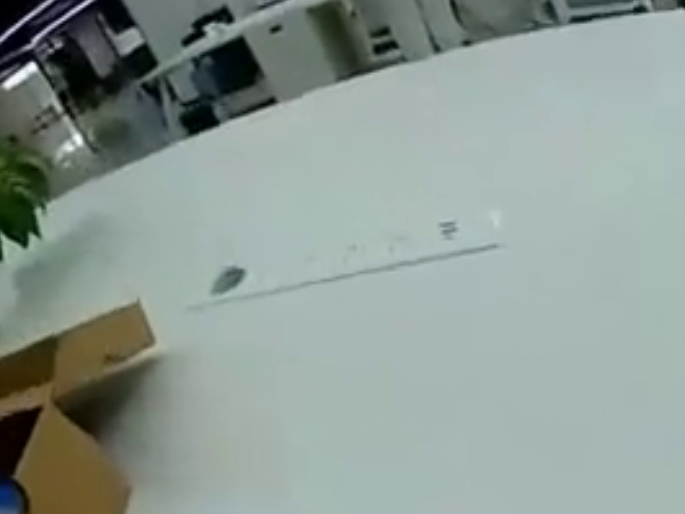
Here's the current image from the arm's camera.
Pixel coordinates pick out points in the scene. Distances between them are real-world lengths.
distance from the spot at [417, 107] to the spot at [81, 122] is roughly 5779 millimetres
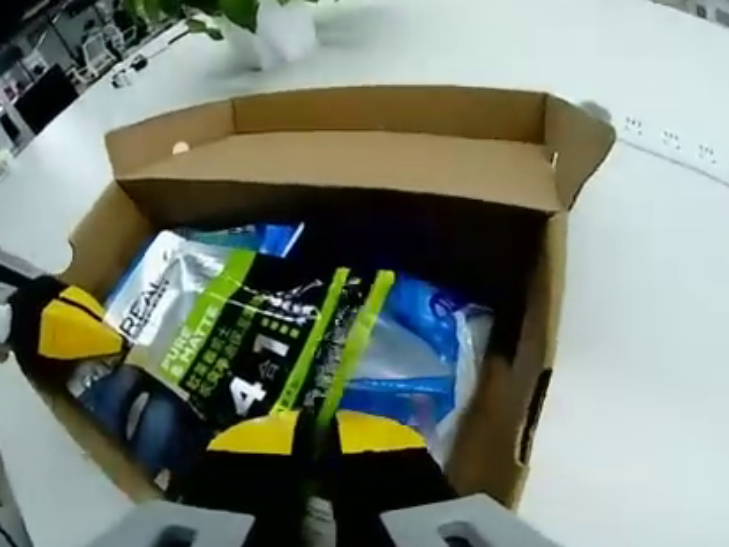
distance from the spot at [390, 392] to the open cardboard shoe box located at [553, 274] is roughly 74 millimetres
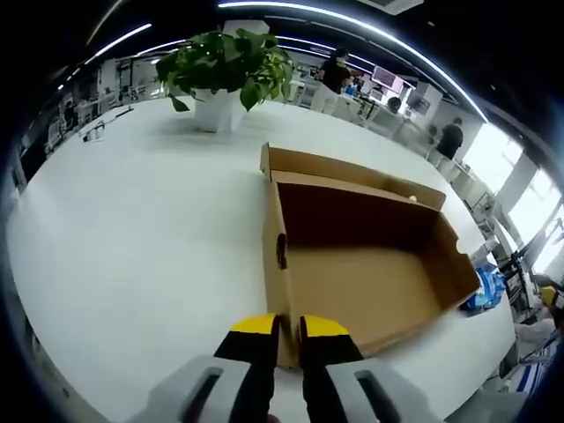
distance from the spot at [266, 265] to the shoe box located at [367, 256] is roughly 140 millimetres
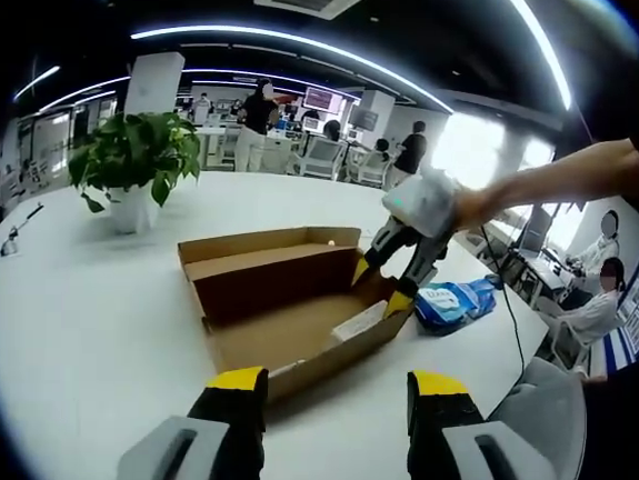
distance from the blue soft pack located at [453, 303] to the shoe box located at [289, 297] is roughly 341 millimetres
